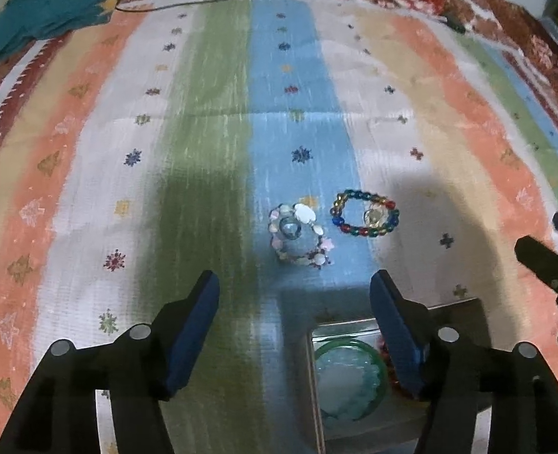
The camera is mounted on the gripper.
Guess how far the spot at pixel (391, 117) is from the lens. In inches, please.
13.6in, roughly.

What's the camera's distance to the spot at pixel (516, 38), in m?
Looks like 0.587m.

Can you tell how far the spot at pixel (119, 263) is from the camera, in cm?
I'd estimate 23.8cm.

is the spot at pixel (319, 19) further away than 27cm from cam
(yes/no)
Yes

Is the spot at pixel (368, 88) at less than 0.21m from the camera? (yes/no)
No

